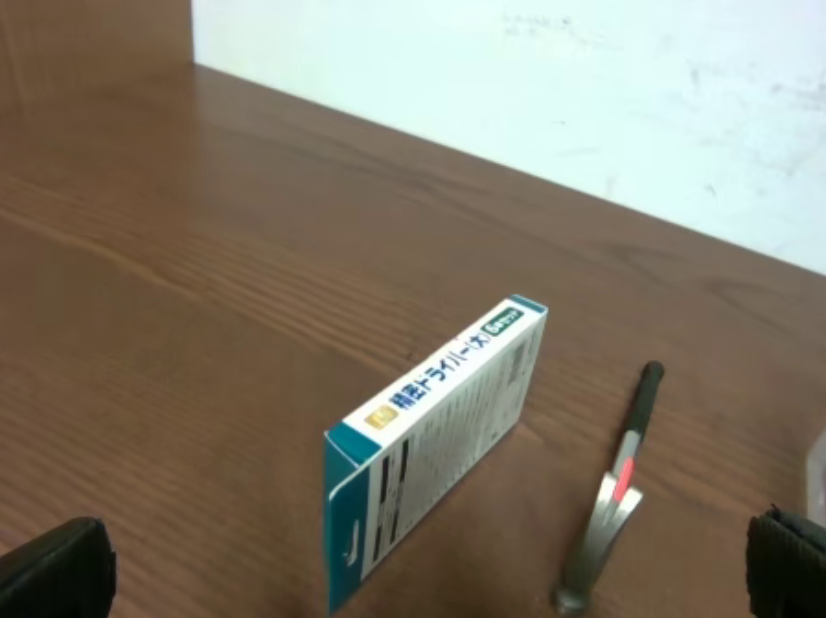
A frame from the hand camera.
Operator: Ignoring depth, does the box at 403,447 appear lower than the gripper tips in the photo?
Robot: no
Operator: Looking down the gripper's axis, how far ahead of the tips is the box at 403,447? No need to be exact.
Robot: 4 in
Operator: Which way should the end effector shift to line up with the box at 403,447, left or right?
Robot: left
